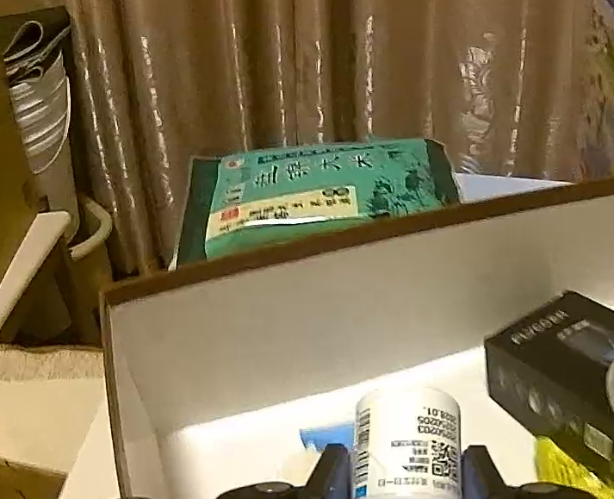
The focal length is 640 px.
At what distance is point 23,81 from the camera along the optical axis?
46.54 inches

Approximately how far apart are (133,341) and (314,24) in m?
1.09

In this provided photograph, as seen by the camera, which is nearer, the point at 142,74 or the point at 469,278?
the point at 469,278

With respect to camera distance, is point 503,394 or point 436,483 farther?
point 503,394

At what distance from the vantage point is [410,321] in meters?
0.38

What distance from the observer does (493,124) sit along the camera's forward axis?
139.5 centimetres

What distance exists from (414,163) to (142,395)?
0.29m

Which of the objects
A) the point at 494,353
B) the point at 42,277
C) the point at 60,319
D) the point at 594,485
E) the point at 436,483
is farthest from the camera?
the point at 60,319

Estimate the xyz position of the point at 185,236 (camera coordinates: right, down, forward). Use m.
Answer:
(-0.095, -0.011, 0.497)

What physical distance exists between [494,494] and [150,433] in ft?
0.88

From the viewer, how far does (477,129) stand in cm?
141.6

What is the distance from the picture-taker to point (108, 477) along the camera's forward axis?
352 mm

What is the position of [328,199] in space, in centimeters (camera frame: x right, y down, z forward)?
(1.6, -3.8, 48.3)

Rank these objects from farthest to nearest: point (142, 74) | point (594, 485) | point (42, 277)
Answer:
point (142, 74), point (42, 277), point (594, 485)

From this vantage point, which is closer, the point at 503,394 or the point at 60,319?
the point at 503,394

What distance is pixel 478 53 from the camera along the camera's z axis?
4.332ft

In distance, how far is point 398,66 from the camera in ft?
4.47

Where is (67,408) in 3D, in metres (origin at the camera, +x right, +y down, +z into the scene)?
(-0.307, 0.191, 0.755)

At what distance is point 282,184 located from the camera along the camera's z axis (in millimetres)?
514

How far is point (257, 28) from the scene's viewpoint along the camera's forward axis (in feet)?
4.47

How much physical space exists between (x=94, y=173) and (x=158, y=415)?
4.324 feet

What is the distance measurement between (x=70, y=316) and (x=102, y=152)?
16.34 inches

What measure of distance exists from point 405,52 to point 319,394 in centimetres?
111.4
